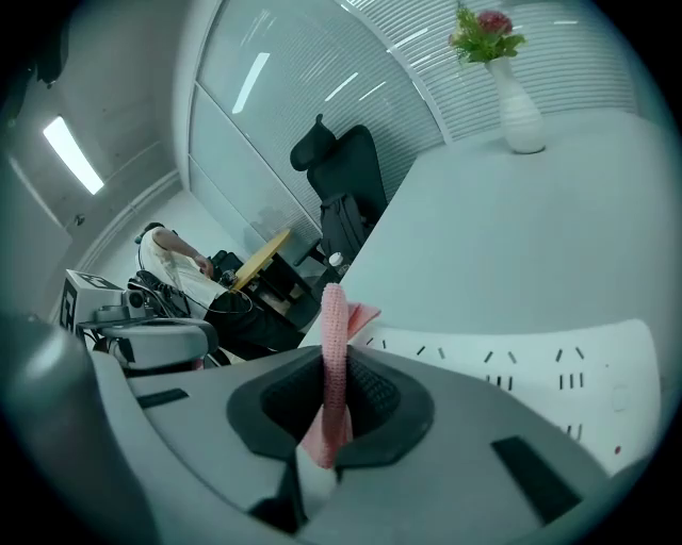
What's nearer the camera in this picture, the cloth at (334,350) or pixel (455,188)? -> The cloth at (334,350).
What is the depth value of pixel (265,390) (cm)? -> Approximately 5.2 centimetres.
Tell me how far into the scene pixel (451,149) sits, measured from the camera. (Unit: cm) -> Approximately 44.2 centimetres.
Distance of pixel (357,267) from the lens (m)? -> Approximately 0.276 metres.
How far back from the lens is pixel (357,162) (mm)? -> Approximately 677 millimetres.
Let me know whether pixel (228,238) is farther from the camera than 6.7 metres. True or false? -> False.
